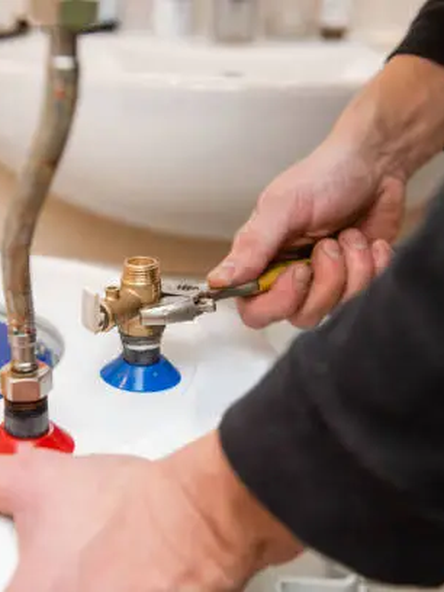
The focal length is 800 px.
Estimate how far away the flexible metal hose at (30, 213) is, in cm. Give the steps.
Edge pixels: (67, 28), (12, 366)
True size ≈ 12.4 cm
Size in the image = √((67 - 12)² + (366 - 28)²) = 342 px
Depth = focal length · true size / size in the image = 800 · 12.4 / 342 = 29.0 cm
